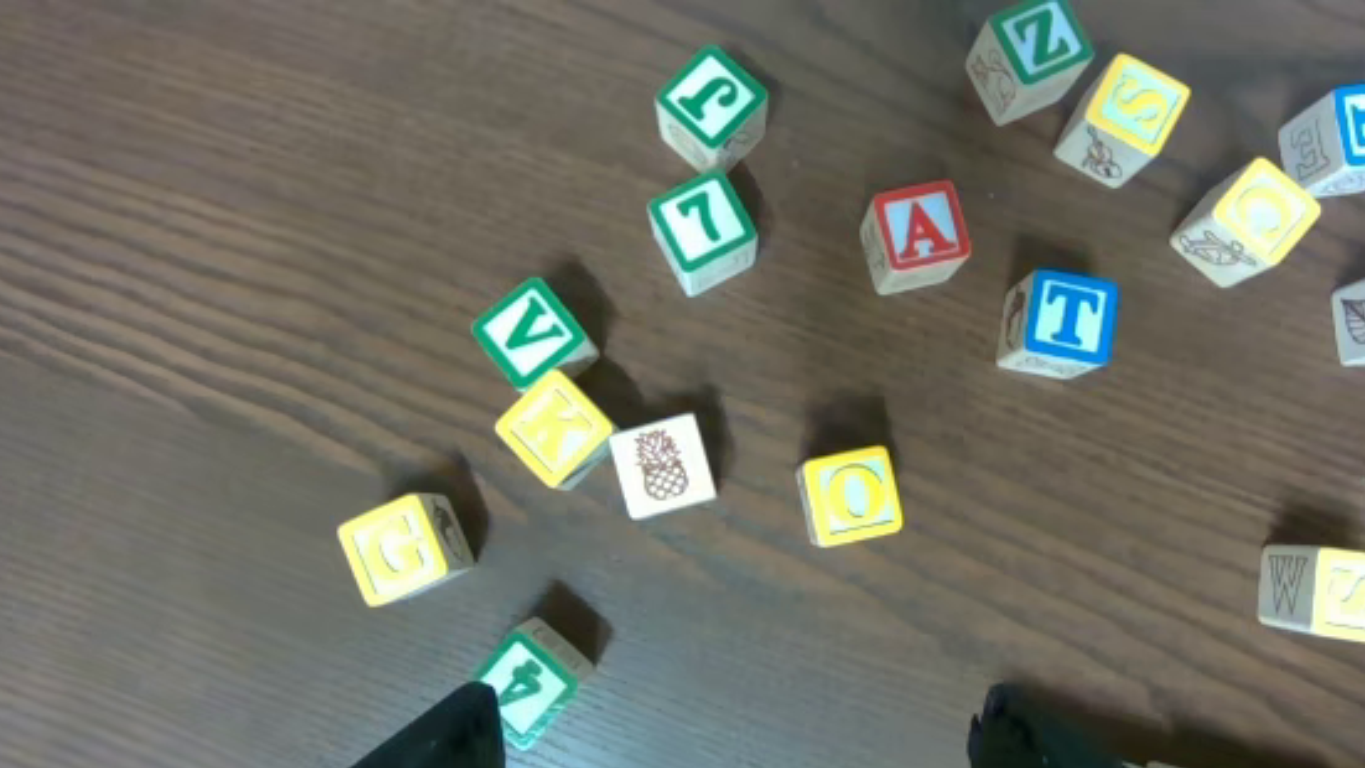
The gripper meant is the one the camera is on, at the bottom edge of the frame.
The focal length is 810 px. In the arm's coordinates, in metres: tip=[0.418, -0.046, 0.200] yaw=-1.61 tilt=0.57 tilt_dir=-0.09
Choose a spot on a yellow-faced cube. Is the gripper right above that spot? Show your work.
Yellow-faced cube: at (843, 481)
Going straight down, the gripper lands at: (711, 601)
Gap right in the picture: about 0.043 m
Gap up in the picture: about 0.043 m
Picture right, in the arm's axes = (cos(yaw), sin(yaw)) = (cos(-1.61), sin(-1.61)) = (-0.039, -0.999)
Picture up, in the arm's axes = (-sin(yaw), cos(yaw)) = (0.999, -0.039)
Move = gap right * picture right + gap up * picture up = 0.043 * (-0.039, -0.999) + 0.043 * (0.999, -0.039) = (0.041, -0.045) m
Target = tip + move = (0.418, -0.046) + (0.041, -0.045) = (0.459, -0.091) m
Length of the move = sqrt(0.041^2 + (-0.045)^2) = 0.061 m
Lined up (within 0.02 m)? 0.061 >= 0.02, so no
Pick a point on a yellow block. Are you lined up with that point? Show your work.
Yellow block: at (553, 429)
Going straight down, the gripper lands at: (711, 601)
Gap right in the picture: about -0.055 m
Gap up in the picture: about 0.060 m
Picture right, in the arm's axes = (cos(yaw), sin(yaw)) = (cos(-1.61), sin(-1.61)) = (-0.039, -0.999)
Picture up, in the arm's axes = (-sin(yaw), cos(yaw)) = (0.999, -0.039)
Move = gap right * picture right + gap up * picture up = -0.055 * (-0.039, -0.999) + 0.060 * (0.999, -0.039) = (0.062, 0.053) m
Target = tip + move = (0.418, -0.046) + (0.062, 0.053) = (0.480, 0.007) m
Length of the move = sqrt(0.062^2 + 0.053^2) = 0.082 m
Lined up (within 0.02 m)? 0.082 >= 0.02, so no
